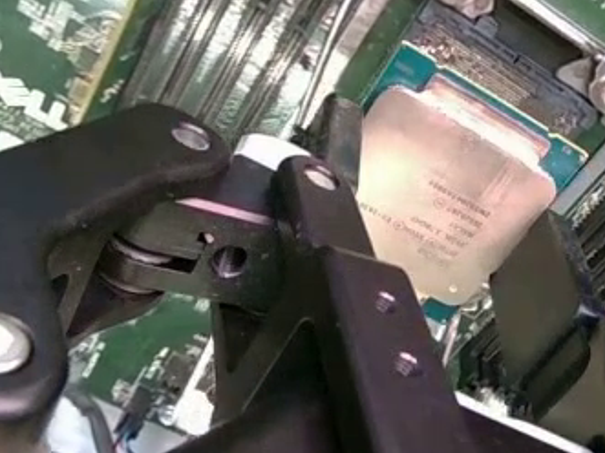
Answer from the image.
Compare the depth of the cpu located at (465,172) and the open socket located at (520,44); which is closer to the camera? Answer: The cpu
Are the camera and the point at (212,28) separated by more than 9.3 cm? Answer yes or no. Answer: Yes
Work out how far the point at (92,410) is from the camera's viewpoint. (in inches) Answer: Roughly 9.3 in
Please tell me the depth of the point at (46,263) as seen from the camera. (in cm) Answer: Roughly 7.7 cm
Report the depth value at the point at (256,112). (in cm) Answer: Roughly 18.7 cm
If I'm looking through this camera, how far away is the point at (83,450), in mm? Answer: Roughly 291 mm
